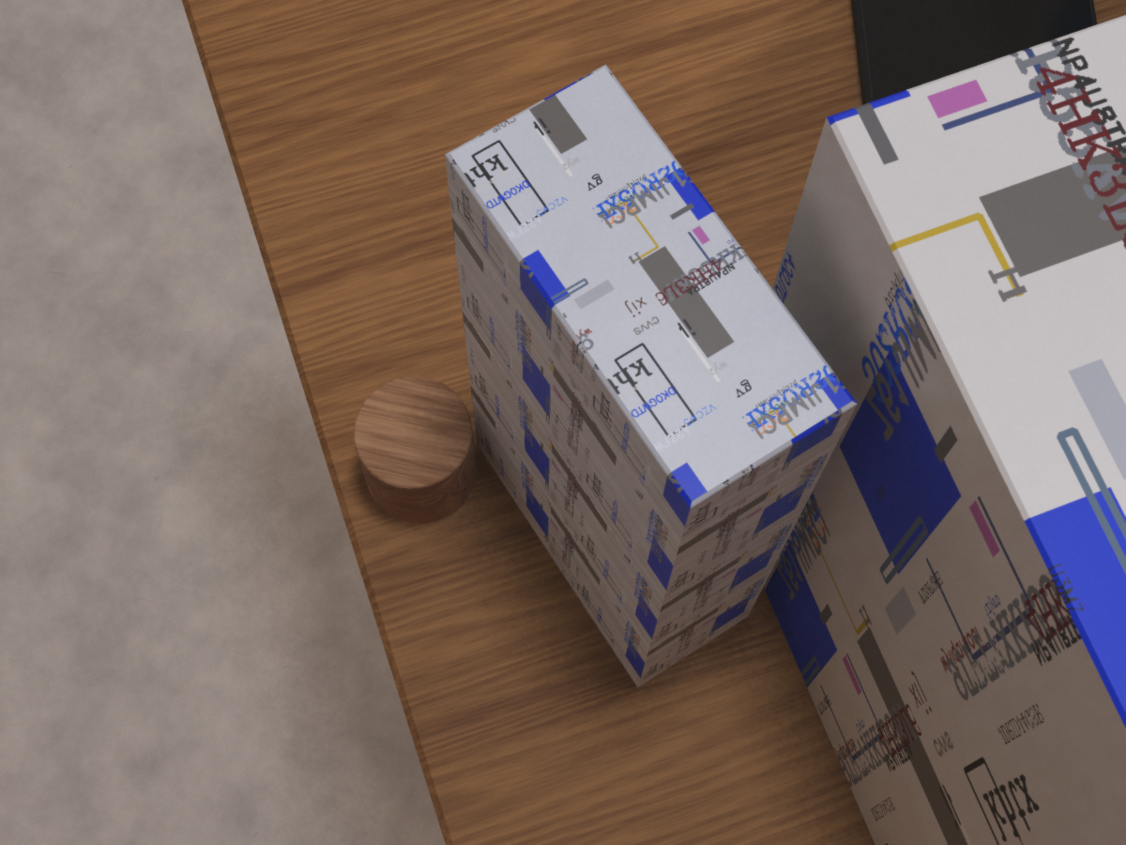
Question: Which has the lower depth value, the spot at pixel column 384, row 268 or the spot at pixel column 611, row 223? Return JSON.
Answer: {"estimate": "spot at pixel column 611, row 223"}

Question: Answer this for the image: the spot at pixel column 490, row 477 closer to the camera than the box at column 632, row 372? Return JSON.
Answer: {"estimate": false}

Question: I need to know if the spot at pixel column 636, row 569 is closer than 740 millimetres to the camera. Return JSON.
Answer: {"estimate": true}

Question: Which is closer to where the photo was taken from, the spot at pixel column 468, row 131 or the spot at pixel column 532, row 486? Return JSON.
Answer: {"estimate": "spot at pixel column 532, row 486"}

